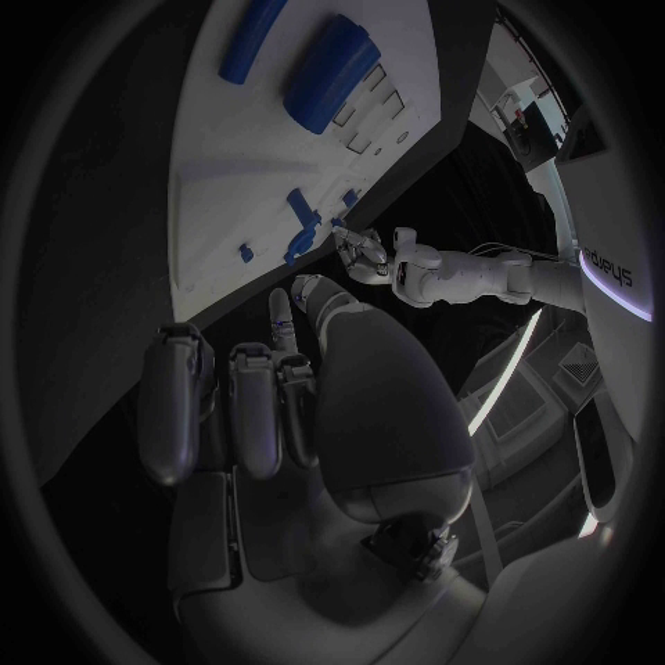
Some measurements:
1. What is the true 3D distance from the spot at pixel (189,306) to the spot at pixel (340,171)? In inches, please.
9.7 in
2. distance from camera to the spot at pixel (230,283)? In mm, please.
257 mm
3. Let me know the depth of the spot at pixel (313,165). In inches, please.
6.7 in
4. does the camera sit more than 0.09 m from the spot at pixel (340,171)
yes
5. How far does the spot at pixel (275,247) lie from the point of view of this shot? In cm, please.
27.7 cm
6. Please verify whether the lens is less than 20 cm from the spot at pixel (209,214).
yes
